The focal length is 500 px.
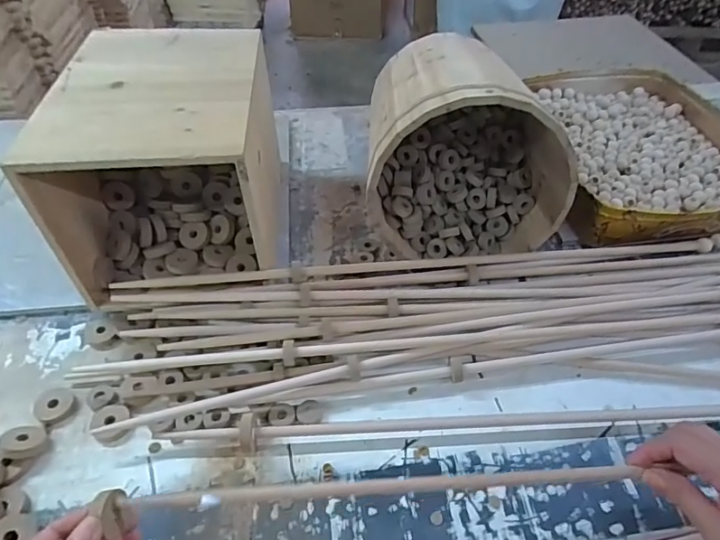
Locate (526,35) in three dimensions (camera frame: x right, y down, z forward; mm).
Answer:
(512, -720, 1516)

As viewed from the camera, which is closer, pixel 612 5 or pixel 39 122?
pixel 39 122

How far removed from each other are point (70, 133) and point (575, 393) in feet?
1.77

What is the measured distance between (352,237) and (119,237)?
0.905 ft

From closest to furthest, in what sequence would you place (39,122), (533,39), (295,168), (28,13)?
(39,122), (295,168), (28,13), (533,39)

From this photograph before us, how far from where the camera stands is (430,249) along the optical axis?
60.7cm

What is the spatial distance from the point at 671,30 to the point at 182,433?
106.44 inches

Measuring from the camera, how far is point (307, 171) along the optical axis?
2.554 feet

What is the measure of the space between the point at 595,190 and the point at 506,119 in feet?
0.53

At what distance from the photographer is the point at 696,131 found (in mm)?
754

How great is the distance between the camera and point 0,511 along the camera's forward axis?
0.44 meters

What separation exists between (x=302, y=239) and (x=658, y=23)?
2.42 metres

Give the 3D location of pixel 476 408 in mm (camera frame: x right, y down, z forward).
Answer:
(118, 139, 500)

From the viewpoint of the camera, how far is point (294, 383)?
1.664 feet

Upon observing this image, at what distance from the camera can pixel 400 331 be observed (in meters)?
0.55

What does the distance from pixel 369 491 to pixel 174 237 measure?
0.36m

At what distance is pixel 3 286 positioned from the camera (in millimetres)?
612

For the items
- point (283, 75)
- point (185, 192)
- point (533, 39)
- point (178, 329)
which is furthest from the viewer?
point (283, 75)

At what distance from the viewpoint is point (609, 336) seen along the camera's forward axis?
1.775 feet

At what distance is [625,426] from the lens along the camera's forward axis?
0.48 m

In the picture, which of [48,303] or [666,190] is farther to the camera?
[666,190]

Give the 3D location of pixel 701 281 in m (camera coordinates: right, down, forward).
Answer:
(0.407, 0.013, 0.572)

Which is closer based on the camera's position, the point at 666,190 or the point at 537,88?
the point at 666,190
